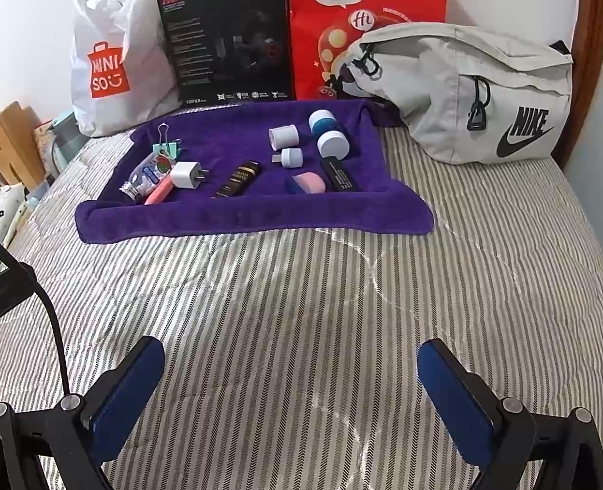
Who is nearer to the camera, the striped bed cover at pixel x=310, y=312 or the surface at x=389, y=486?
Options: the striped bed cover at pixel x=310, y=312 | the surface at x=389, y=486
Answer: the surface at x=389, y=486
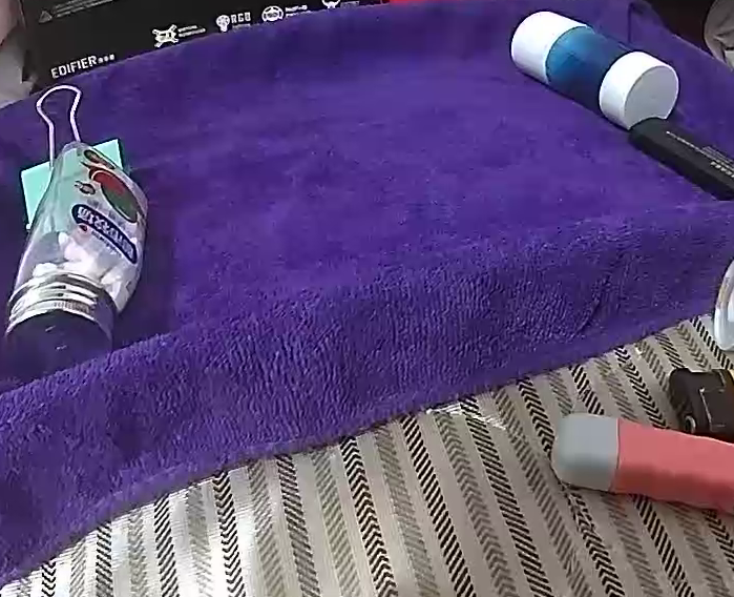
Who is nearer to the camera, the surface at x=383, y=455 or the surface at x=444, y=135?
Options: the surface at x=444, y=135 | the surface at x=383, y=455
Answer: the surface at x=383, y=455
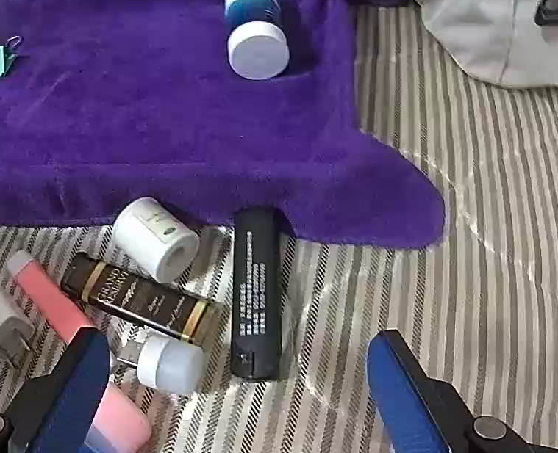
Who is nearer to the camera, the black cylinder at pixel x=256, y=292 or the blue-and-white bottle at pixel x=256, y=31?
Options: the blue-and-white bottle | the black cylinder
Answer: the black cylinder
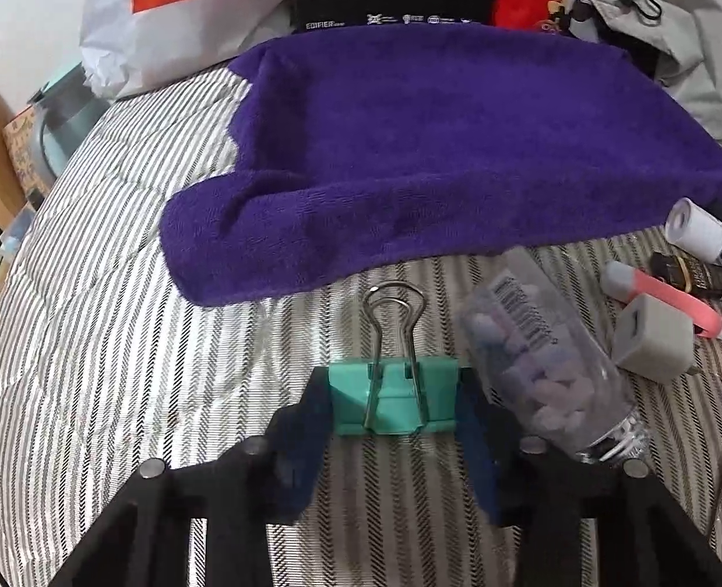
Who is nearer to the camera, the surface at x=572, y=395 or the striped bed at pixel x=108, y=348?
Options: the surface at x=572, y=395 | the striped bed at pixel x=108, y=348
Answer: the surface at x=572, y=395
